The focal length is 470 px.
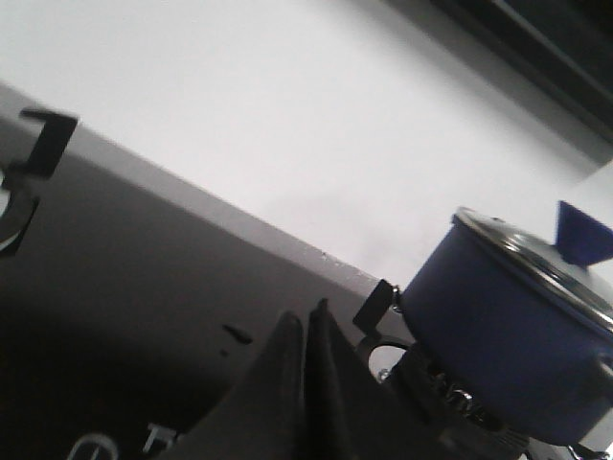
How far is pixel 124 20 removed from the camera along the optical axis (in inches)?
19.28

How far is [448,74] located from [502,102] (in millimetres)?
79

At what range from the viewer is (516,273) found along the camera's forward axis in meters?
0.29

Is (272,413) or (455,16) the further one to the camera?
(455,16)

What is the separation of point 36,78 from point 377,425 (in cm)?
54.8

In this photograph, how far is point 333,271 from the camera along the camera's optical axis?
569 mm

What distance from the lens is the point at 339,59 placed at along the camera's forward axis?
0.53 m

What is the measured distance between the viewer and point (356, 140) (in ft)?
1.87

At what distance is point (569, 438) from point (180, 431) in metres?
0.24

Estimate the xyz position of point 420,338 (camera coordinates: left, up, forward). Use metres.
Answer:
(-0.081, -0.092, 0.342)

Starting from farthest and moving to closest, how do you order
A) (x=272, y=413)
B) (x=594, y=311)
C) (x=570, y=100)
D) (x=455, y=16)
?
(x=570, y=100) > (x=455, y=16) > (x=594, y=311) > (x=272, y=413)

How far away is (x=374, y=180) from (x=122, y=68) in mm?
315

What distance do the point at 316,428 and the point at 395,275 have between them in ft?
1.88

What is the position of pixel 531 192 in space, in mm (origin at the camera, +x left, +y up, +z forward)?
(-295, 25, 628)

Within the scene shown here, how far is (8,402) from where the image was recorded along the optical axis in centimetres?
20.5

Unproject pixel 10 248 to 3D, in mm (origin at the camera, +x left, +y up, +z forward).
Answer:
(180, -23, 289)

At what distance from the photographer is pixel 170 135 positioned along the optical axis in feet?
1.77

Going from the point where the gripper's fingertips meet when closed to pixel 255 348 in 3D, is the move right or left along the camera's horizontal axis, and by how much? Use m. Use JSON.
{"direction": "left", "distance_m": 0.037}

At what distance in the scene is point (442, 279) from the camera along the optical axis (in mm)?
342

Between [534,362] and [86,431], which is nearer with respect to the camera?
[86,431]

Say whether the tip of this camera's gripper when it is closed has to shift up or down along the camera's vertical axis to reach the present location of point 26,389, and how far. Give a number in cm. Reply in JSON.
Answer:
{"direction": "down", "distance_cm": 4.8}

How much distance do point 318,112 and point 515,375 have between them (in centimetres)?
35.6

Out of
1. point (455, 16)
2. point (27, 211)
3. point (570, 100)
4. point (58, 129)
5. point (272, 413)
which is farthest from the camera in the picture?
point (570, 100)

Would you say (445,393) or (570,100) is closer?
(445,393)

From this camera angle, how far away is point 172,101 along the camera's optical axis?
1.724 ft

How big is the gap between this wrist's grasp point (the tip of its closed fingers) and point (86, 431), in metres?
0.15

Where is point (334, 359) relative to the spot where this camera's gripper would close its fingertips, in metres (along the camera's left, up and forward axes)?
(-0.005, 0.006, -0.029)
